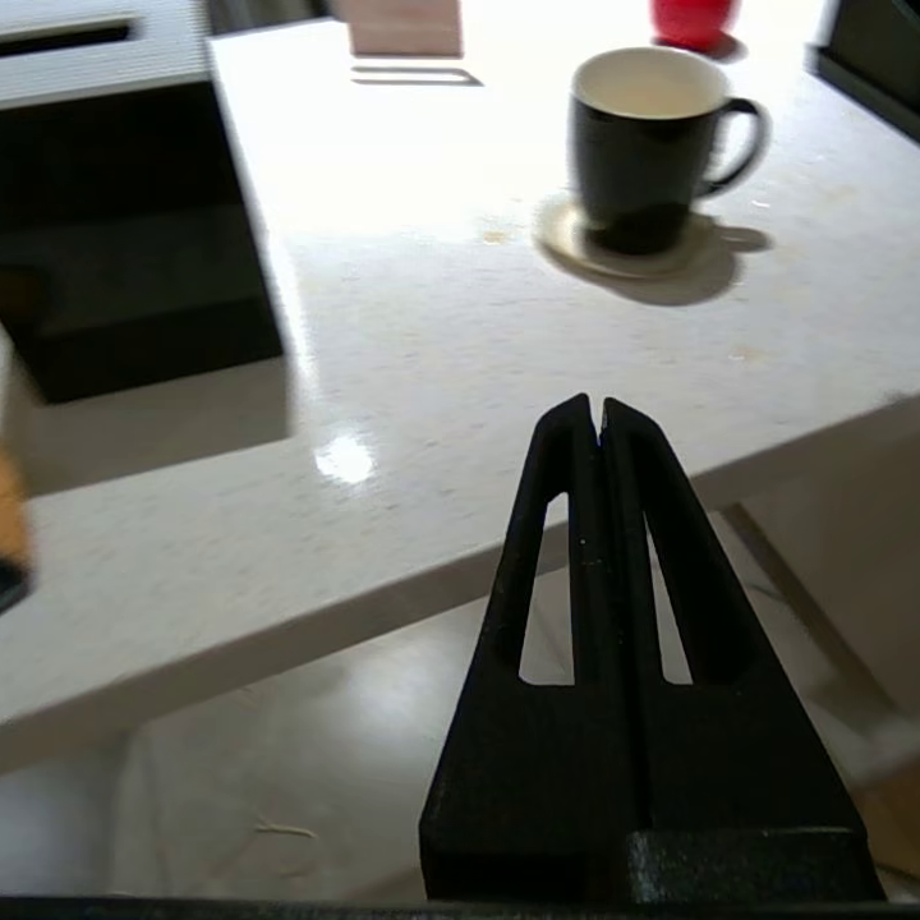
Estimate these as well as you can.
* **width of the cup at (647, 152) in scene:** 94mm
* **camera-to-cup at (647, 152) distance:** 458mm
